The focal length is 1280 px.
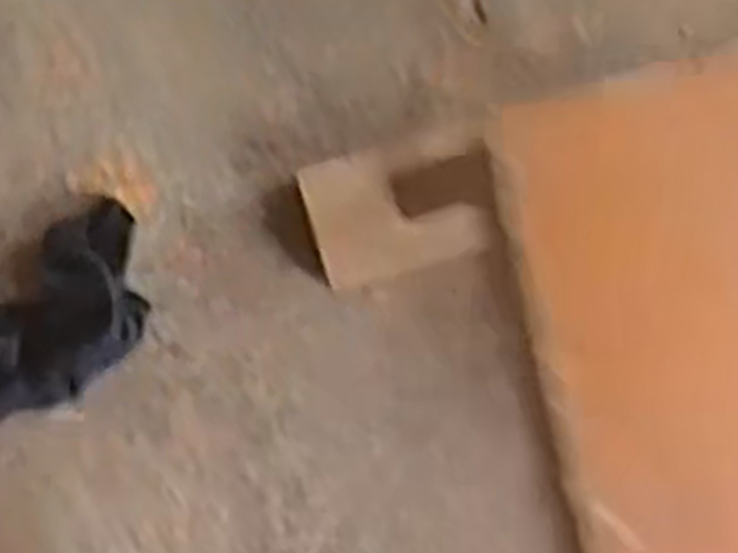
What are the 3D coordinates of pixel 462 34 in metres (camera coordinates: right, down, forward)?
(0.089, -0.232, 1.246)

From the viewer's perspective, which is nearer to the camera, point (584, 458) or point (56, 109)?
point (584, 458)

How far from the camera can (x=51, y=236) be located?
1.154 m

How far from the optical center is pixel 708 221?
334 millimetres

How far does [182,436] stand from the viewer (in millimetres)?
1166

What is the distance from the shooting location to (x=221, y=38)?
1185mm

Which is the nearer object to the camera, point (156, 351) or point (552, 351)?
point (552, 351)

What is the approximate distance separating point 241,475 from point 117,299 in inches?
7.81

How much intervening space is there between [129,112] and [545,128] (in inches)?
35.49

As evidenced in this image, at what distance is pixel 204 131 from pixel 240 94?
0.157 ft

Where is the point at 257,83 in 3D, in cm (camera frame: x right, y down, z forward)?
(-10.4, -17.8, 119.1)

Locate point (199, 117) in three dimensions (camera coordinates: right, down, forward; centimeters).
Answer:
(-15.6, -14.6, 118.3)

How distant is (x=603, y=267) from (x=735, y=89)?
56 mm

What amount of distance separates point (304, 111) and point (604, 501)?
906mm

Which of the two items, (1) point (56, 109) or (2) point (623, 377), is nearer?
(2) point (623, 377)

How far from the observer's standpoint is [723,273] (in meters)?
0.337

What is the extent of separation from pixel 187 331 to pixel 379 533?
260mm

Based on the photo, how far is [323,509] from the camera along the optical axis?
1.194 metres

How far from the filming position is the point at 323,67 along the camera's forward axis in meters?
1.203

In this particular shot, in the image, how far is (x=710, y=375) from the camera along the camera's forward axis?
33.9 cm

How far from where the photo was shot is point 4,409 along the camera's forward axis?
114.2cm
